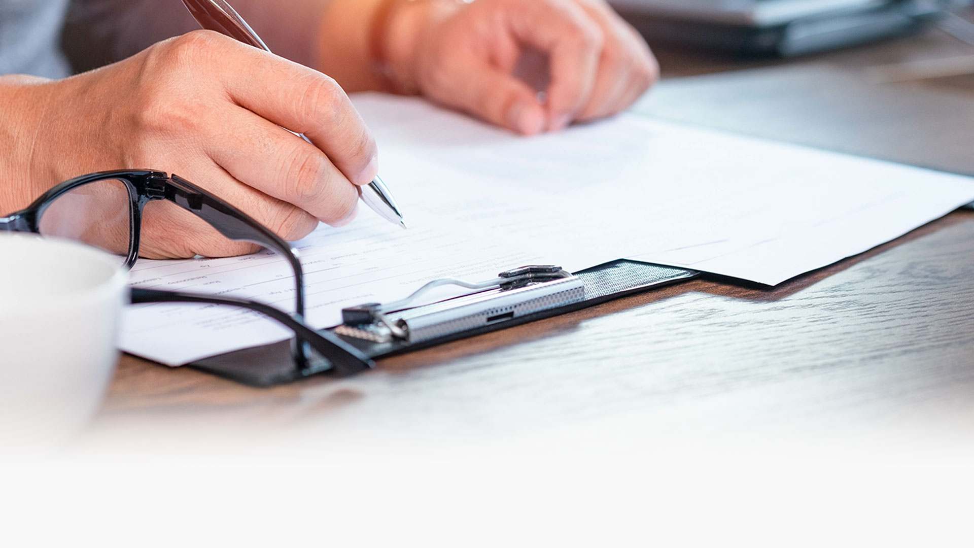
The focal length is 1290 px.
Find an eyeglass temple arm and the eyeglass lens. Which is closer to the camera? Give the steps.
Eyeglass temple arm: pixel (308, 335), depth ≈ 46.6 cm
Eyeglass lens: pixel (93, 216), depth ≈ 53.2 cm
Comparison: 46.6 < 53.2
Answer: eyeglass temple arm
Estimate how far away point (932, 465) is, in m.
0.438
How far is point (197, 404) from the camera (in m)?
0.457
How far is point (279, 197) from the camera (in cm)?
57.9
